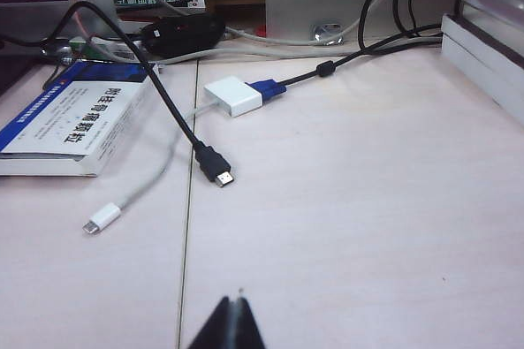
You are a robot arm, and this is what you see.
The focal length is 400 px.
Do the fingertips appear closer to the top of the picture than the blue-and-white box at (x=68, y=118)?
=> No.
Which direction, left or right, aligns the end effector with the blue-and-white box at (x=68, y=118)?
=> Should be left.
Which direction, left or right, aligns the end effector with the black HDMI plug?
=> Should be left.
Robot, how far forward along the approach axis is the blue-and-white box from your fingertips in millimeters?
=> Around 275 millimeters to go.
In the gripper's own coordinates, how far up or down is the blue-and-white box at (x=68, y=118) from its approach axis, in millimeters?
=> Shift 81 millimeters down.
